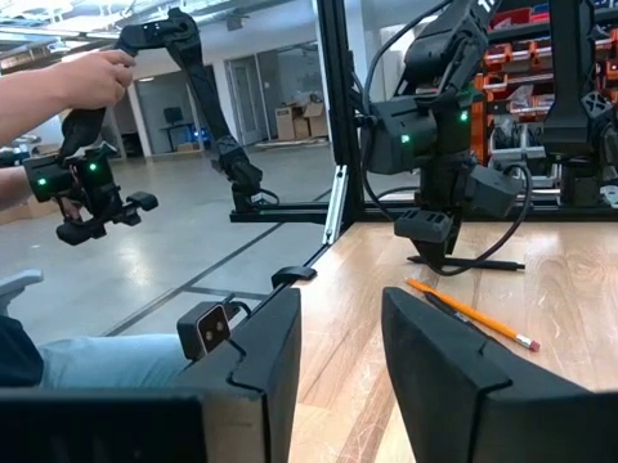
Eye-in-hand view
Is the spot at (478,341) less than 200 millimeters away from where the picture was taken?
A) Yes
B) No
A
I'm trying to figure out how much farther back the spot at (258,31) is than the spot at (269,247). Any idea?
A) 930 millimeters
B) 484 millimeters
C) 252 millimeters
D) 1786 millimeters
D
At what distance from the camera does the spot at (234,98) appear?
A) 5116 millimeters
B) 2666 millimeters
C) 1389 millimeters
A
Need the farther of the spot at (298,217) and the spot at (592,199) from the camera.
A) the spot at (592,199)
B) the spot at (298,217)
B
I'd like the distance from the camera to the spot at (393,206).
A) 299 millimeters
B) 770 millimeters
C) 187 millimeters
D) 480 millimeters
B
